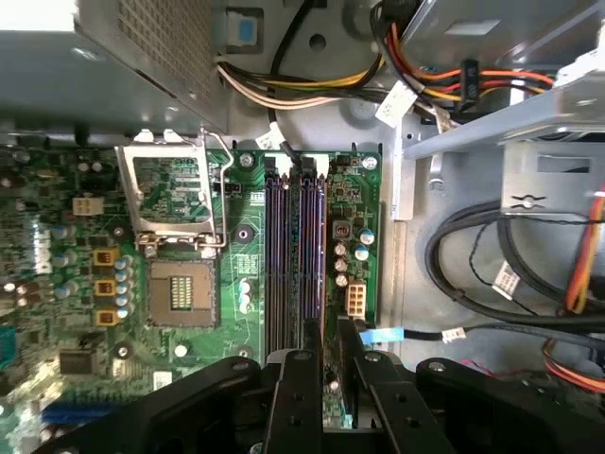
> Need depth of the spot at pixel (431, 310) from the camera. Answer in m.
0.244 m or so.
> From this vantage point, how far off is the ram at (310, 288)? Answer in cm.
I'd say 21.9 cm.
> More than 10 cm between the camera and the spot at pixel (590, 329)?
Yes
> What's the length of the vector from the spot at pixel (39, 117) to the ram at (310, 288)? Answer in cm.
About 16.4 cm, straight-line.
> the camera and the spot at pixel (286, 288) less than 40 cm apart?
Yes
